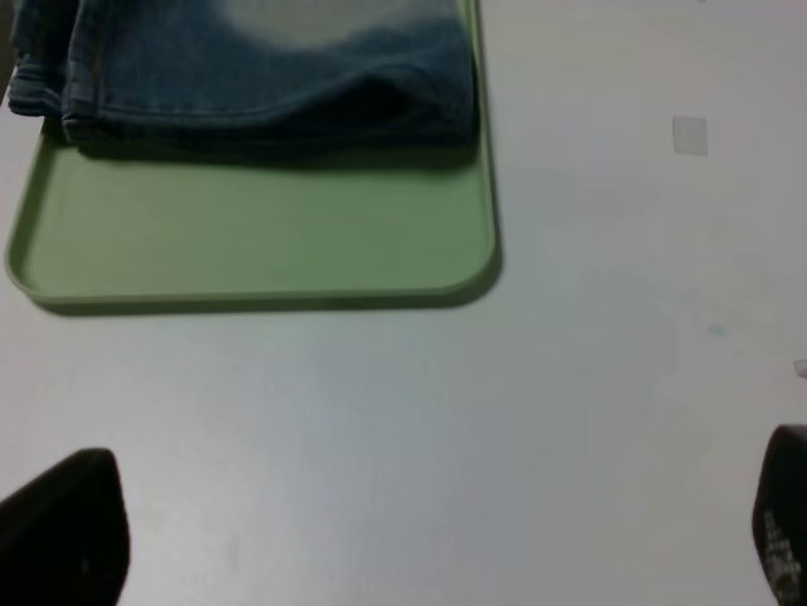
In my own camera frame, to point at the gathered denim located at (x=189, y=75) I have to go up.
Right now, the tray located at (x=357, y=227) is 30.0 cm from the gripper tips.
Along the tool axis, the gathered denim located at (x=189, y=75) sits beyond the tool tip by 36.4 cm.
